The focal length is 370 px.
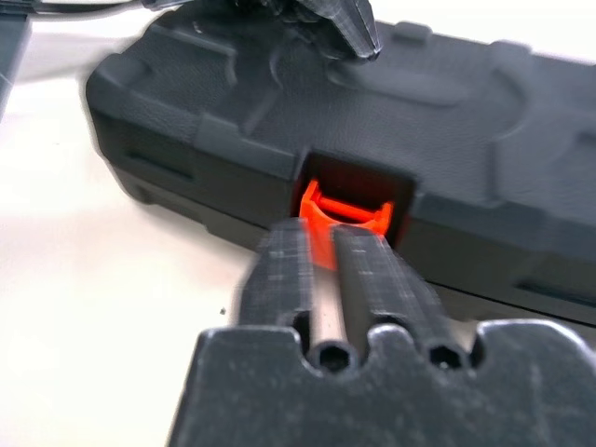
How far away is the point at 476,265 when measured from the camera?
11.3 centimetres

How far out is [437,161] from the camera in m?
0.115

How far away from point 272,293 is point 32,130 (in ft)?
0.659

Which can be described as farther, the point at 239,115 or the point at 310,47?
the point at 310,47

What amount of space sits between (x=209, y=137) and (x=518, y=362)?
10.2cm

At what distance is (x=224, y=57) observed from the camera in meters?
0.146

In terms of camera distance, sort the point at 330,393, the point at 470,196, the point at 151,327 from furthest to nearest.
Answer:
the point at 151,327 → the point at 470,196 → the point at 330,393

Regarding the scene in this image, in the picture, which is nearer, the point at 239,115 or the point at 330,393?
the point at 330,393

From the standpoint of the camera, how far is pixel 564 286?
112 millimetres

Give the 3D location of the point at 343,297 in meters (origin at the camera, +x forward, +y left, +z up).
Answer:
(0.078, -0.010, -0.017)

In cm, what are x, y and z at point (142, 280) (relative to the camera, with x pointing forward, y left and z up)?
(14.8, 6.3, -2.5)

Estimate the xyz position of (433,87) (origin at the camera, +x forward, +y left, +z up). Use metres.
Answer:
(0.145, -0.054, 0.052)

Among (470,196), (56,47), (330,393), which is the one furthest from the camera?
(56,47)

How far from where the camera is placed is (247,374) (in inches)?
1.81

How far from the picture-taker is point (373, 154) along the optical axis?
115 millimetres

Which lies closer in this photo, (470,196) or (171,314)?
(470,196)

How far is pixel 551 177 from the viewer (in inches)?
4.52

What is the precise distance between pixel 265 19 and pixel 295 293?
0.145m

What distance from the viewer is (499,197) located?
0.350 feet

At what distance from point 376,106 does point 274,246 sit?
0.073m

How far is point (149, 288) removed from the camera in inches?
5.76

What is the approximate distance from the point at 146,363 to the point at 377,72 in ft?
0.460

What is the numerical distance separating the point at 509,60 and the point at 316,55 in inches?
3.44
